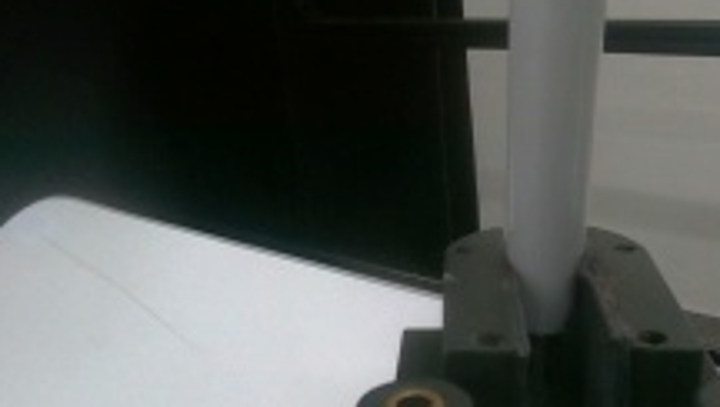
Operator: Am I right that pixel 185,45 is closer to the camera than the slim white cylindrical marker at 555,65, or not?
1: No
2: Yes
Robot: 1
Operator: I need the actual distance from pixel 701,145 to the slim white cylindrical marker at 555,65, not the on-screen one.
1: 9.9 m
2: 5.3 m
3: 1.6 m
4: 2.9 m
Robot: 3
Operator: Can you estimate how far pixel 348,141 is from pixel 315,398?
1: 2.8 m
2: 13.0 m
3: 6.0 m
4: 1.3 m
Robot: 4
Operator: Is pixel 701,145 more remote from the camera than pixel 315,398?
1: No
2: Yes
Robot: 2
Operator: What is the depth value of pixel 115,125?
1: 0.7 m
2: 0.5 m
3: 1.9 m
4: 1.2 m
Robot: 4
